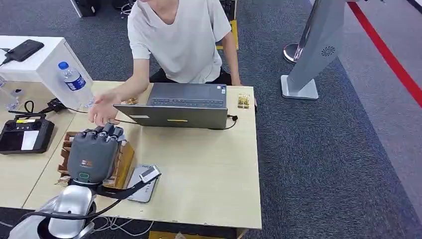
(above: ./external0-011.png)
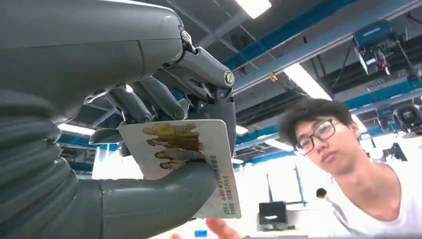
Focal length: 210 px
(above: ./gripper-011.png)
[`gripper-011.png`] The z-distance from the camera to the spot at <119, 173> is 4.44 m.
